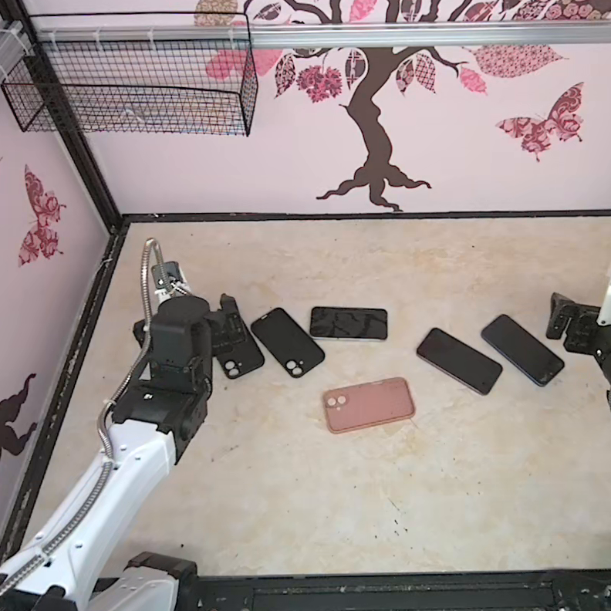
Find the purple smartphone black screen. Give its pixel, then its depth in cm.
(471, 367), 99.7 cm
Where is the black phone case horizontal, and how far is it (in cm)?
(377, 323), 106.0 cm
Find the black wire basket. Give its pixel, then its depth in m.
(55, 85), 0.975 m
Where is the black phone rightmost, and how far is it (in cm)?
(503, 333), 103.6 cm
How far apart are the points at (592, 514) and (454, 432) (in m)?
0.232
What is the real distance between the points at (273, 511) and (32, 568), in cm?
46.1
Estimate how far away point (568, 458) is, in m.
0.899
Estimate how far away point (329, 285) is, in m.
1.128
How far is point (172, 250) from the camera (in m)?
1.180
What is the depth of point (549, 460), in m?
0.899
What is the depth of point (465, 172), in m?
1.216
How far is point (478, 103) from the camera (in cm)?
108.3
